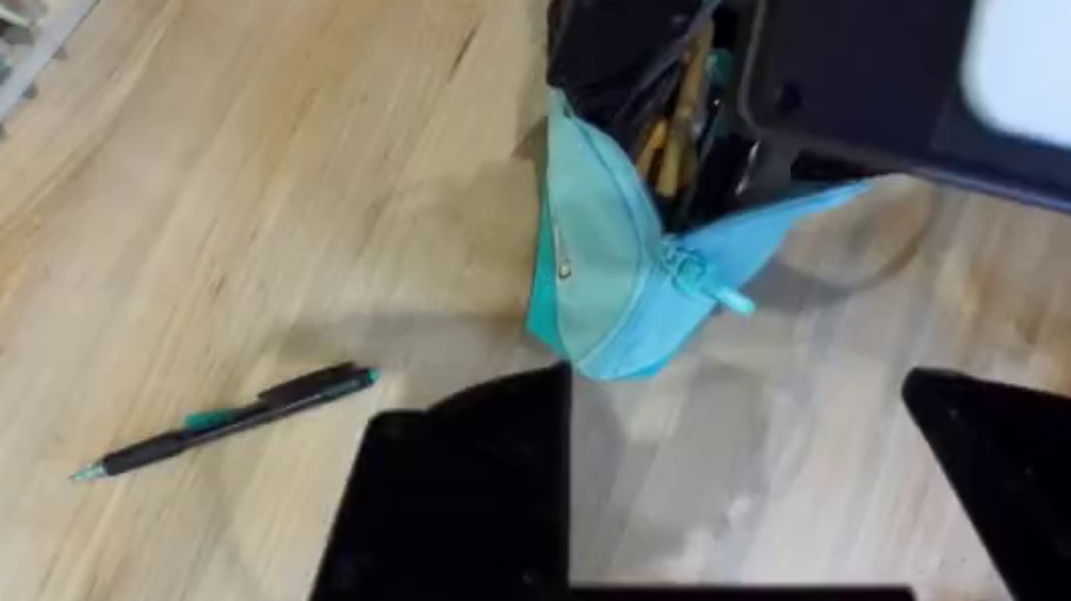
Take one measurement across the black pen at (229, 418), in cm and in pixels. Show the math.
Actual size ≈ 14.5 cm
Endpoints: (74, 473), (370, 370)
Apparent size = sqrt((370 - 74)^2 + (473 - 370)^2) = 313 px
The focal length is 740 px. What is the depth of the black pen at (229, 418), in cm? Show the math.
Depth = focal length * actual size / apparent size = 740 * 14.5 / 313 = 34.3 cm
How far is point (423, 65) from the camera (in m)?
0.394
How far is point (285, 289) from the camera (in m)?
0.373
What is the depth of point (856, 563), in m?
0.402
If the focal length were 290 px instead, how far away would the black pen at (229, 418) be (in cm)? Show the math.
Depth = focal length * actual size / apparent size = 290 * 14.5 / 313 = 13.4 cm
